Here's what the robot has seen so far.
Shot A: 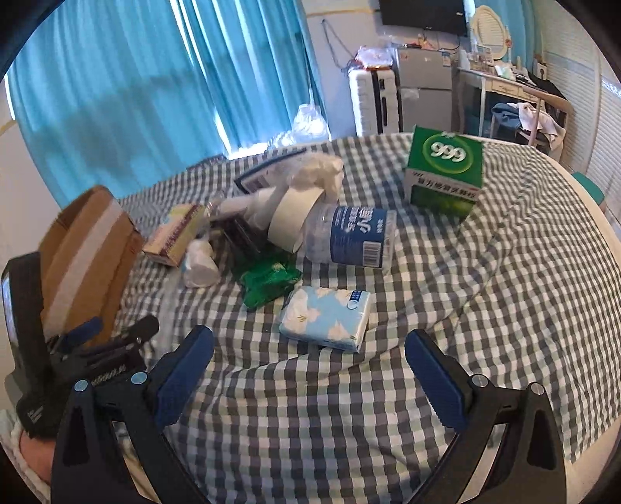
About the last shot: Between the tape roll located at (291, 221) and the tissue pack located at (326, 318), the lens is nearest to the tissue pack.
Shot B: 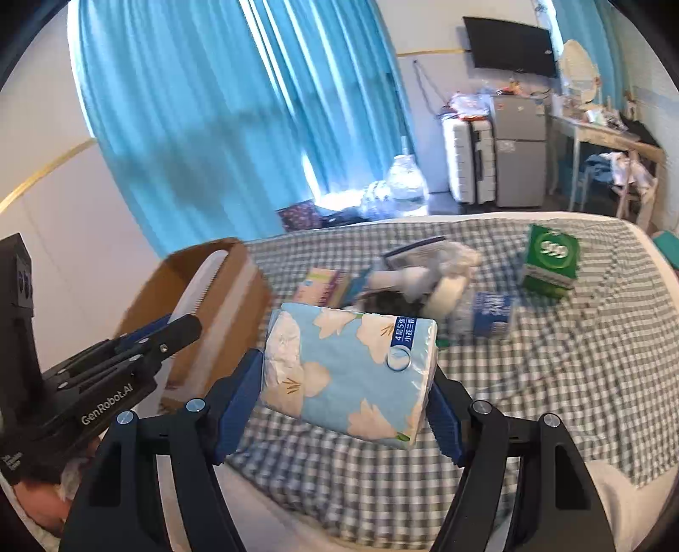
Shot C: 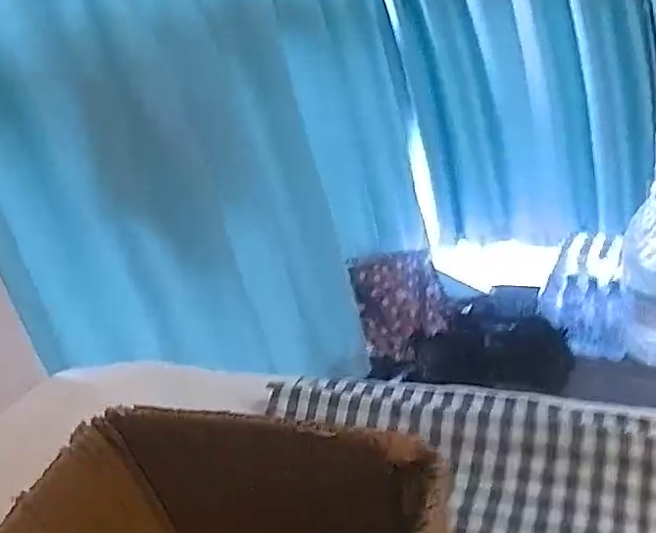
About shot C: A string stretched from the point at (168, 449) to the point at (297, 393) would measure 20 centimetres.
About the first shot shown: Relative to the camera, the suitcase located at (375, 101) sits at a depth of 129 centimetres.
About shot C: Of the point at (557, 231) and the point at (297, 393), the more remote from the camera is the point at (557, 231).
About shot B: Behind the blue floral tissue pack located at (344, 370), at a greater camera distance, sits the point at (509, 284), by 28 centimetres.
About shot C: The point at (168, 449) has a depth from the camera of 34 centimetres.
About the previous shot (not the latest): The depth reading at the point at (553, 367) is 25 centimetres.
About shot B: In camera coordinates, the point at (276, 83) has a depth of 164 centimetres.
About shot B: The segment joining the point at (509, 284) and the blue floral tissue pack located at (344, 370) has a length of 40 centimetres.
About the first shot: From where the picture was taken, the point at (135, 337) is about 14 centimetres away.
